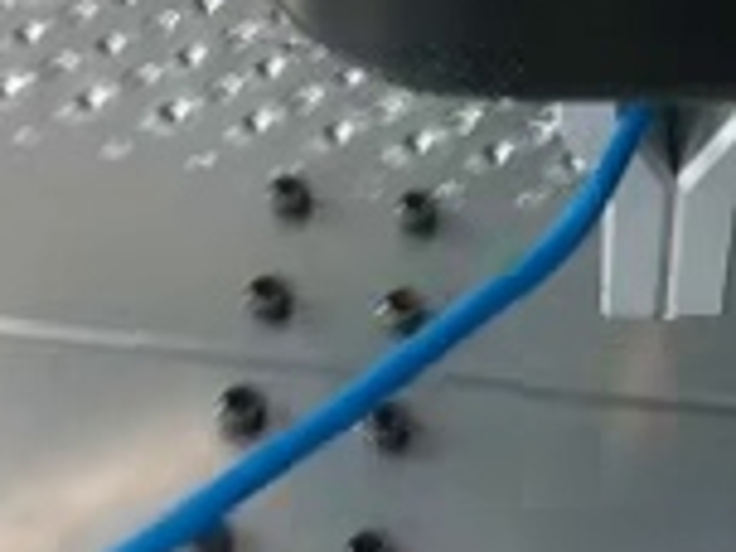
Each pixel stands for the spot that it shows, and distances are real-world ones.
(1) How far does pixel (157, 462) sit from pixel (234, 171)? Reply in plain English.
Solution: Roughly 81 millimeters in a straight line.
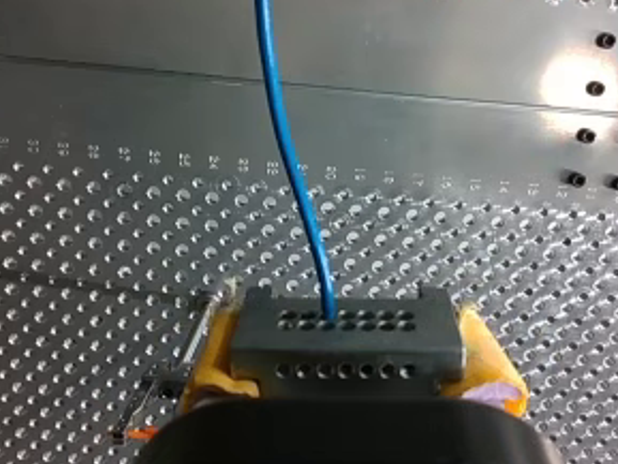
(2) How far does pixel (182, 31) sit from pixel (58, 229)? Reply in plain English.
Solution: Roughly 163 millimeters in a straight line.
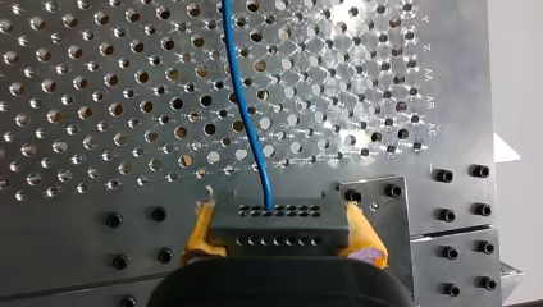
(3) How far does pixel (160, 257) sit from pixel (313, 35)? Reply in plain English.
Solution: Roughly 190 millimeters in a straight line.
